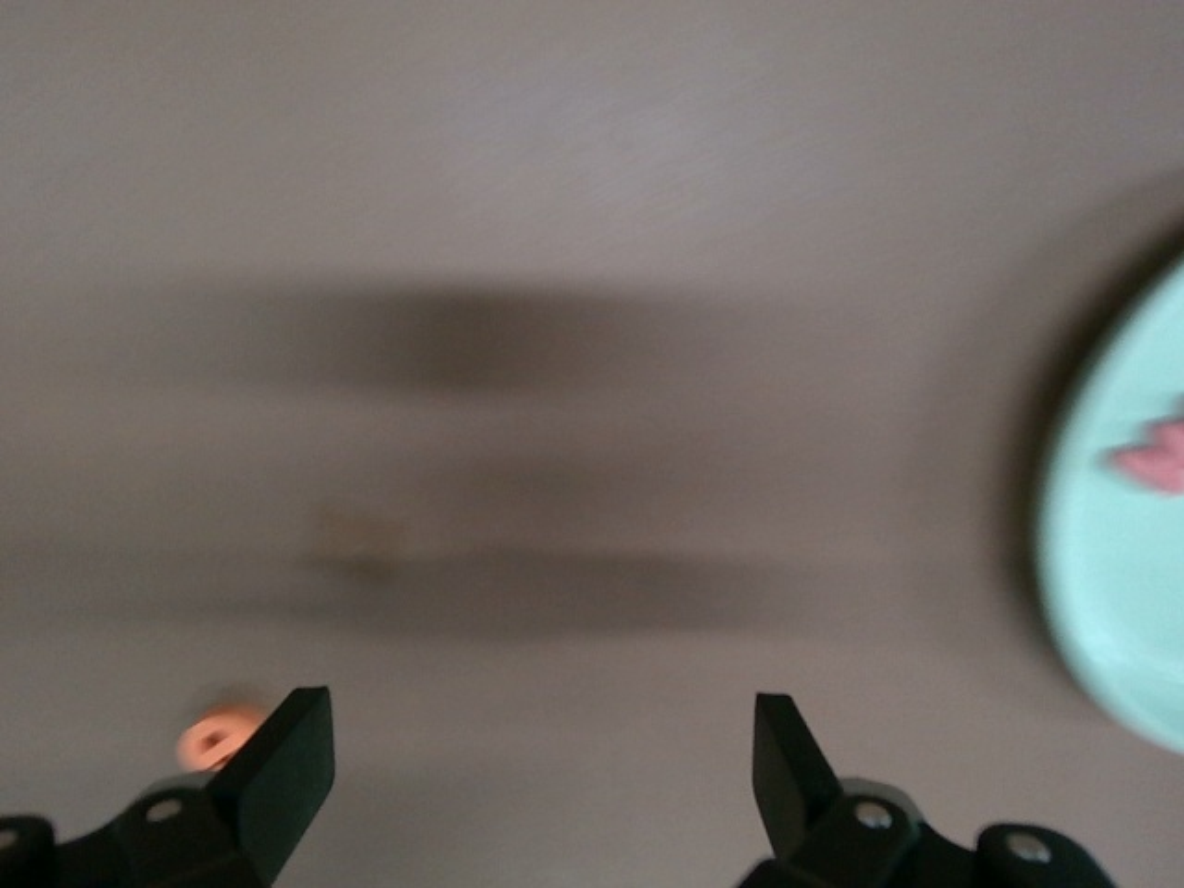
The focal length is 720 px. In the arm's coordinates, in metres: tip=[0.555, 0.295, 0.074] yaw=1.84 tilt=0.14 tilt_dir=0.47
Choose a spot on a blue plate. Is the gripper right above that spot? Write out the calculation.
Blue plate: at (1112, 504)
Going straight down, the gripper lands at: (555, 567)
Error right in the picture ≈ 0.180 m
Error up in the picture ≈ 0.022 m
Picture right, in the arm's axes = (cos(yaw), sin(yaw)) = (cos(1.84), sin(1.84)) = (-0.266, 0.964)
Picture up, in the arm's axes = (-sin(yaw), cos(yaw)) = (-0.964, -0.266)
Move = error right · picture right + error up · picture up = 0.180 · (-0.266, 0.964) + 0.022 · (-0.964, -0.266) = (-0.069, 0.168) m
Target = tip + move = (0.555, 0.295) + (-0.069, 0.168) = (0.486, 0.463) m
Length of the move = √((-0.069)² + 0.168²) = 0.182 m
Lined up (within 0.02 m)? 0.182 ≥ 0.02, so no
